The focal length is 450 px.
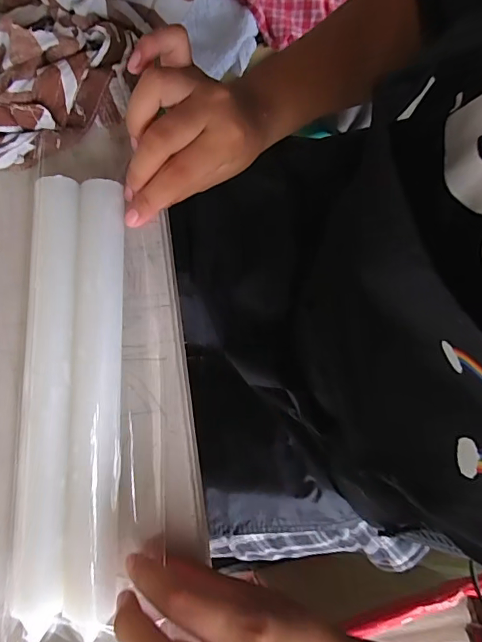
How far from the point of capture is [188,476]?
11.43 inches

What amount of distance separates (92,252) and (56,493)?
141 mm

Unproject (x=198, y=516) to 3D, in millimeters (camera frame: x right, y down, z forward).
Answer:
(-30, 119, 288)

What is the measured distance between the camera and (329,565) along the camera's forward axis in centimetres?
54.8

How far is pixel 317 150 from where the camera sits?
0.440 m

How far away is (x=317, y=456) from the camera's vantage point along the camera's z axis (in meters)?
0.449

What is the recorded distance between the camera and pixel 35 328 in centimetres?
24.9

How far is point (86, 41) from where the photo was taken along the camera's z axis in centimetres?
27.5

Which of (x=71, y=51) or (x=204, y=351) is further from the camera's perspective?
(x=204, y=351)

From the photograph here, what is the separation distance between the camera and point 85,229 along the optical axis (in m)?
0.260

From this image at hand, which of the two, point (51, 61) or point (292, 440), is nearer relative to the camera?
point (51, 61)

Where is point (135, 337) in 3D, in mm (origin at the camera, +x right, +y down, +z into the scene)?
(-72, 9, 286)

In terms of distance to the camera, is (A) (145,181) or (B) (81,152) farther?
(B) (81,152)

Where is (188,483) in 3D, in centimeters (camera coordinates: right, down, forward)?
(-3.7, 10.1, 29.0)

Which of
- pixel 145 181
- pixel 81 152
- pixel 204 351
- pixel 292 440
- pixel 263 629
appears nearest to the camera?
pixel 263 629

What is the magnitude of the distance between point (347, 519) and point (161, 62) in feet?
1.385

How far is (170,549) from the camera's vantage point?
0.277 meters

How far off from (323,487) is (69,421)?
273 millimetres

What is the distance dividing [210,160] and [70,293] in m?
0.115

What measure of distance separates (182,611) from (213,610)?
0.015 meters

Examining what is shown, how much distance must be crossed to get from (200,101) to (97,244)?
10.4 centimetres

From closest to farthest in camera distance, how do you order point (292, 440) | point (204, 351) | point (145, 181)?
point (145, 181), point (292, 440), point (204, 351)

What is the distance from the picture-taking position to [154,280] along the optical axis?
0.952 feet
